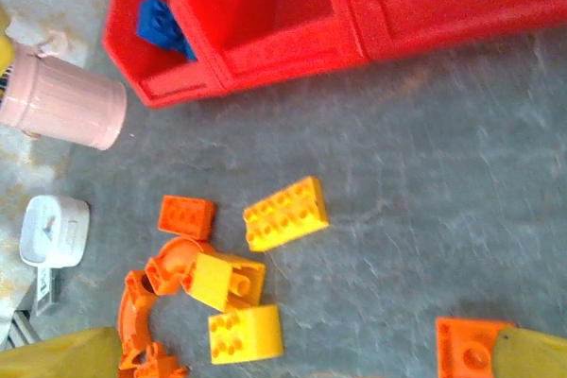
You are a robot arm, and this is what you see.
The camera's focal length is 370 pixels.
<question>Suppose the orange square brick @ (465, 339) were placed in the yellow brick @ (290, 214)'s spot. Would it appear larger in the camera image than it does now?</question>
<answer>no</answer>
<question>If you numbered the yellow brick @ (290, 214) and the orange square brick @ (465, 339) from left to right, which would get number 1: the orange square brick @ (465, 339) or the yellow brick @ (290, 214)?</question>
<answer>the yellow brick</answer>
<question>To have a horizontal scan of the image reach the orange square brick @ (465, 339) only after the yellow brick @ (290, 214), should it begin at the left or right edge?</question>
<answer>left</answer>
